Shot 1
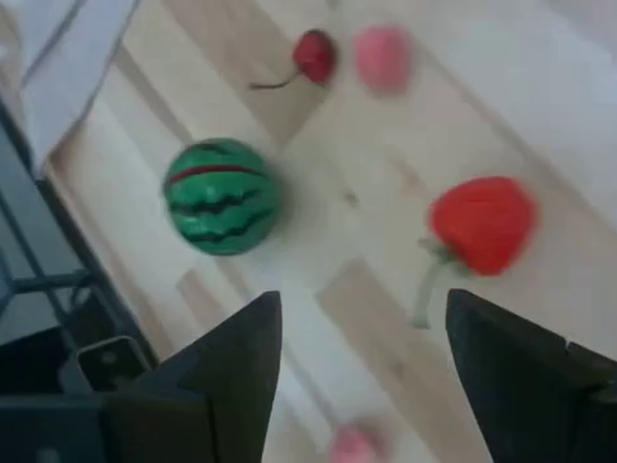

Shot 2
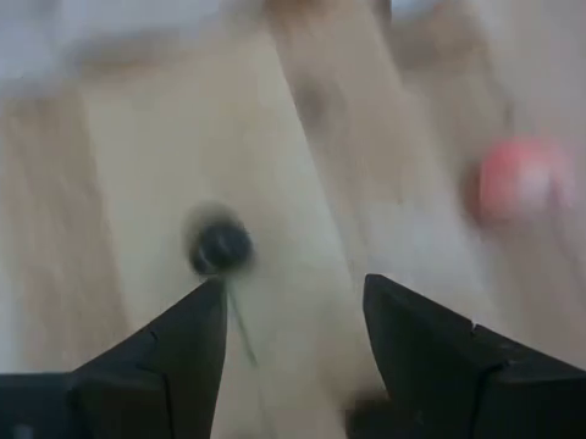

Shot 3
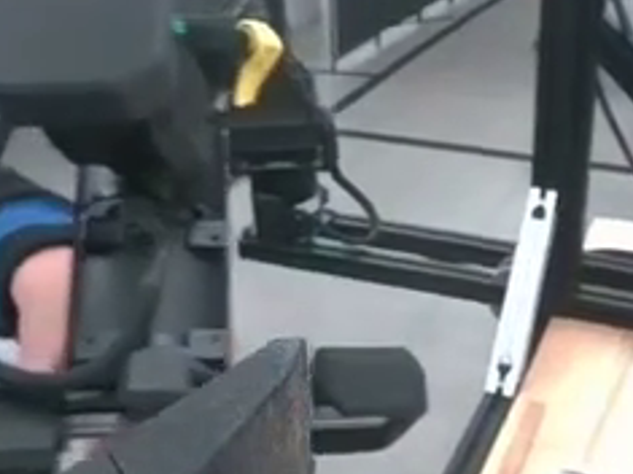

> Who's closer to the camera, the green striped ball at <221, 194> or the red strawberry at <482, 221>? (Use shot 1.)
red strawberry
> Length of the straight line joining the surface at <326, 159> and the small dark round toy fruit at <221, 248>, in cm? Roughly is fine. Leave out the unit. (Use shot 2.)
6
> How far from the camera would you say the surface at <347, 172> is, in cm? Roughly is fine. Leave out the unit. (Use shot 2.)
16
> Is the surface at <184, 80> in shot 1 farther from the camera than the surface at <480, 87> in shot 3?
nope
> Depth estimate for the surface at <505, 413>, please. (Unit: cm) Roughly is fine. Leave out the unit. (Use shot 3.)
57
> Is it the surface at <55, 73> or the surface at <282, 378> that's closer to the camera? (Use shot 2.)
surface at <282, 378>
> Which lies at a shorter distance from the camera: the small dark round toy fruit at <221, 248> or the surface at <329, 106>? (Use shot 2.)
small dark round toy fruit at <221, 248>
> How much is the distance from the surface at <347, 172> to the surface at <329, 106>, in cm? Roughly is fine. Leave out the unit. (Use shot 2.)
3
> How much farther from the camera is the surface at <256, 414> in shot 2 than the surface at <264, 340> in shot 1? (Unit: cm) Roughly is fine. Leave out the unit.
6
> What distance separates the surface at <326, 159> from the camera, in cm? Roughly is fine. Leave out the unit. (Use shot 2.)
16
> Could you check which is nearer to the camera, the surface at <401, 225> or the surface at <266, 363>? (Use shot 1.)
surface at <266, 363>
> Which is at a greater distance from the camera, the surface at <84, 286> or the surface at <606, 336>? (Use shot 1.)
surface at <84, 286>
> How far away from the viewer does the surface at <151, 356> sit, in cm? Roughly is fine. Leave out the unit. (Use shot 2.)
6
